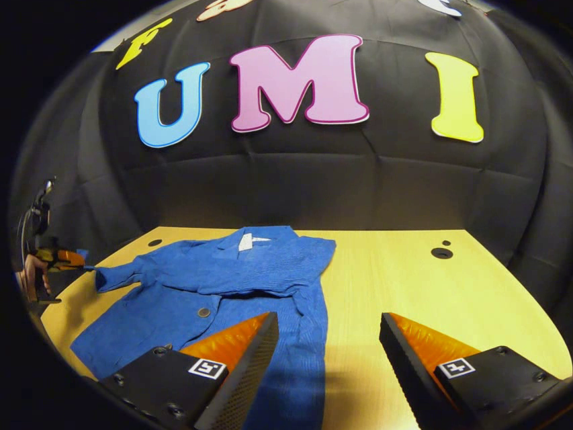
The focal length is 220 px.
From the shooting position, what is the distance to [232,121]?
1.674 ft

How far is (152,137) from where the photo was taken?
572 millimetres

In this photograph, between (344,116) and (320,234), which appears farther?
(320,234)

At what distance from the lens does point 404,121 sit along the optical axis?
403mm

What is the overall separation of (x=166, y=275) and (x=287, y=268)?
274 millimetres

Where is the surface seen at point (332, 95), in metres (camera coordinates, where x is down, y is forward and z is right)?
(-0.318, 0.419, 0.091)

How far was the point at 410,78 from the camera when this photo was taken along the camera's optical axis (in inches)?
13.79

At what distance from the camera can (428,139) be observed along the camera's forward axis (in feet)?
1.319

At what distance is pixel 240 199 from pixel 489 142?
72.9cm

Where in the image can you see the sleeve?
(117, 275)

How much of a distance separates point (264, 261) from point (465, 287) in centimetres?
38.5

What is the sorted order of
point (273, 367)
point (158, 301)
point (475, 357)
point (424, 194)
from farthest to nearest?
point (424, 194)
point (158, 301)
point (273, 367)
point (475, 357)

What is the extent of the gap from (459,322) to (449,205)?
394 mm

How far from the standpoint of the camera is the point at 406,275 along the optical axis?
13.10 inches

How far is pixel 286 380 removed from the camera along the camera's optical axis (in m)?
0.168

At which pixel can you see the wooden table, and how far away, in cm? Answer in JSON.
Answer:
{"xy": [430, 295], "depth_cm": 26.6}

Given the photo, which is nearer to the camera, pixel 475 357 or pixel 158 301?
pixel 475 357

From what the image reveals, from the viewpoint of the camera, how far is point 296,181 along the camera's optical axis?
1.792 ft

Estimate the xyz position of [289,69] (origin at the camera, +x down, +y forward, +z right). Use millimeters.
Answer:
(-405, 414, -13)

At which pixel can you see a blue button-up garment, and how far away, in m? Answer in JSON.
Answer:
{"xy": [215, 295], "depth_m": 0.328}
